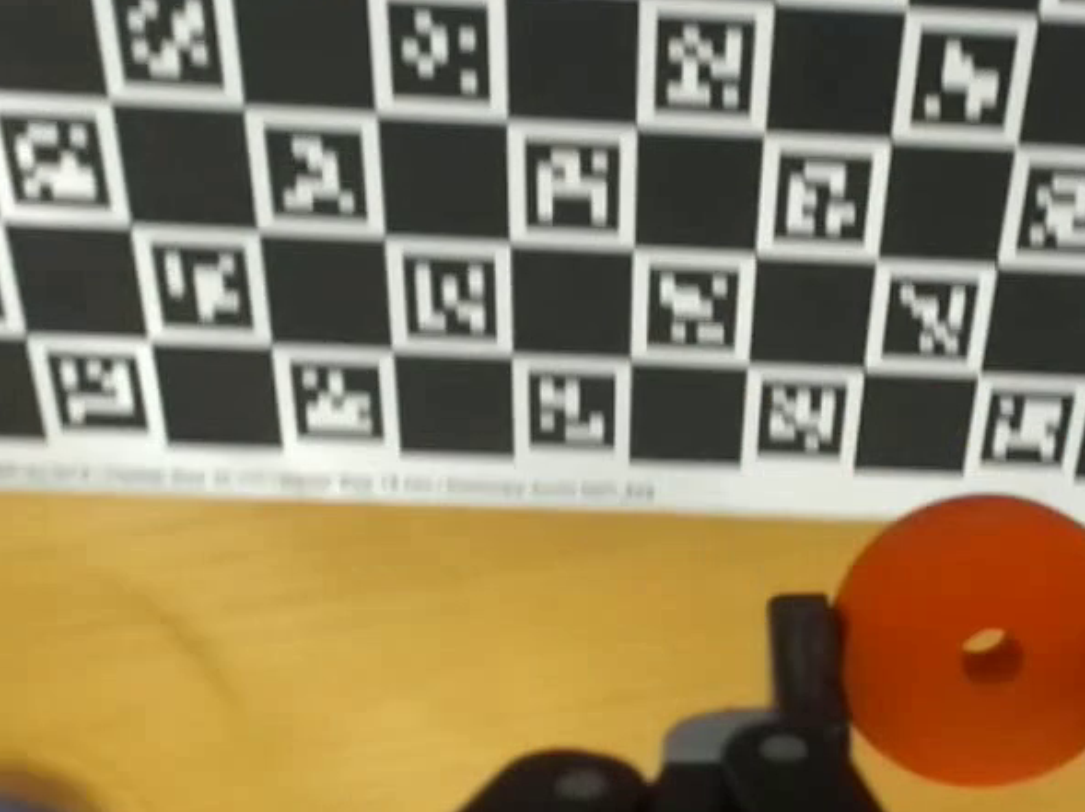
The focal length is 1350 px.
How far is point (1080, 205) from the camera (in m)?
0.218
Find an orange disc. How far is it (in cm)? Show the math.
Position in the image: (984, 604)
Endpoints: (976, 496), (1002, 784)
Size in the image = √((1002 - 976)² + (784 - 496)²) = 289 px
Physical size ≈ 3.6 cm
Depth = focal length × physical size / size in the image = 1350 × 3.6 / 289 = 16.8 cm
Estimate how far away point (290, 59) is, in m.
0.203
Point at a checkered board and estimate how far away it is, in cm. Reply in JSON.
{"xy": [772, 172], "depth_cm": 21.4}
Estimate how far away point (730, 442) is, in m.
0.237
